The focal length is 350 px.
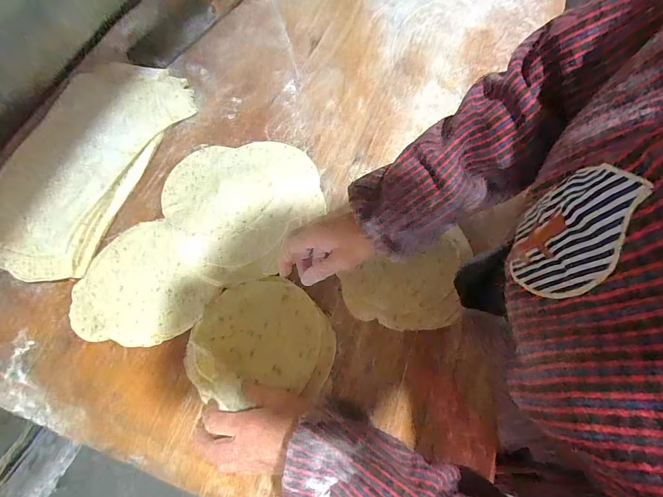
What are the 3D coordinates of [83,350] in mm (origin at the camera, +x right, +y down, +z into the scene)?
(-302, 125, 423)

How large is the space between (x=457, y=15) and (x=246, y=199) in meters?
0.56

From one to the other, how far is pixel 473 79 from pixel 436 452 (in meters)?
0.58

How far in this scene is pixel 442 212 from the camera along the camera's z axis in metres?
0.35

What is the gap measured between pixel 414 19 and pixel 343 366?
0.66 meters

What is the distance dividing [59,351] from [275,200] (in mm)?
325

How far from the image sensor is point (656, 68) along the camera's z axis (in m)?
0.21

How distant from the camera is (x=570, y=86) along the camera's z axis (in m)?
0.29

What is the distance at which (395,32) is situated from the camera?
662mm

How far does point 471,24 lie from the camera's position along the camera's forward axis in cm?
65.9

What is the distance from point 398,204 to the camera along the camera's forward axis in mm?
347

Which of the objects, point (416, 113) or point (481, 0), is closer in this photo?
point (416, 113)

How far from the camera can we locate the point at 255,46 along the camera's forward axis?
637mm

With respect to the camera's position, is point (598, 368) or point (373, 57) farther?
point (373, 57)

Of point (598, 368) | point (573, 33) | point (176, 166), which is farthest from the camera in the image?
point (176, 166)

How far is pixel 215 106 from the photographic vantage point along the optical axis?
1.966ft

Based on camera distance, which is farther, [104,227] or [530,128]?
[104,227]

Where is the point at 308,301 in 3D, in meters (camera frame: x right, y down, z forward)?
(-0.029, 0.066, 0.436)

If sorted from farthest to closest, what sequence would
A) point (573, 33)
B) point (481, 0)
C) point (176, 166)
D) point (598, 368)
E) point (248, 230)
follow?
point (481, 0)
point (176, 166)
point (248, 230)
point (573, 33)
point (598, 368)

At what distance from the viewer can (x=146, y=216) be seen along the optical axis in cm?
50.4

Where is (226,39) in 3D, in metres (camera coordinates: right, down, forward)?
(-0.193, -0.384, 0.636)

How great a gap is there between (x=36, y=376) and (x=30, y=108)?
1.425 feet

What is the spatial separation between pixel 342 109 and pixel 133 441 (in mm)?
547
